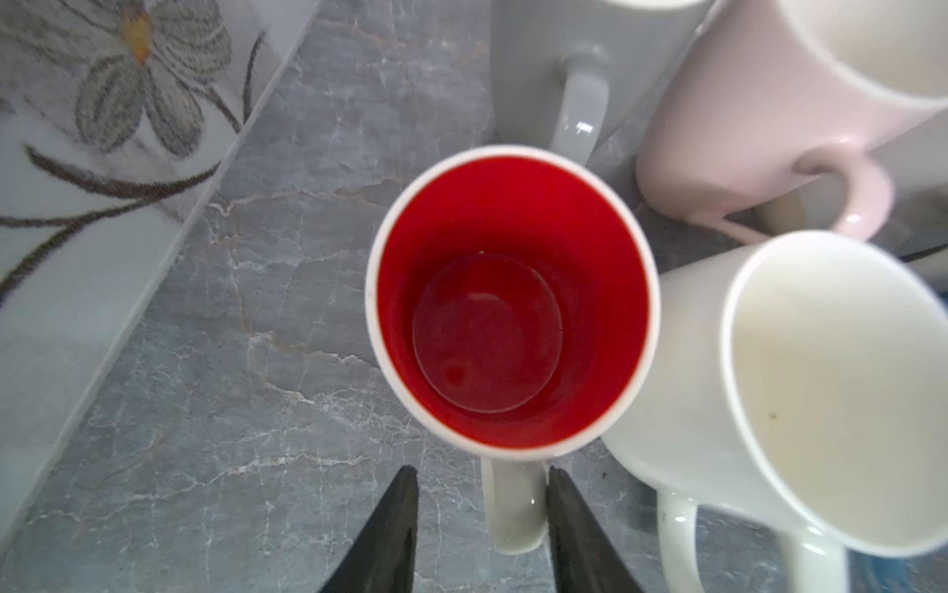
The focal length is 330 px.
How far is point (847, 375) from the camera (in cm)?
11.6
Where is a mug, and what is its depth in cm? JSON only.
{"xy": [841, 361], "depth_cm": 11.8}
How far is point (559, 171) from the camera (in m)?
0.092
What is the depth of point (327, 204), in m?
0.177
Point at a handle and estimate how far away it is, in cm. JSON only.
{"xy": [584, 104], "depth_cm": 10.2}
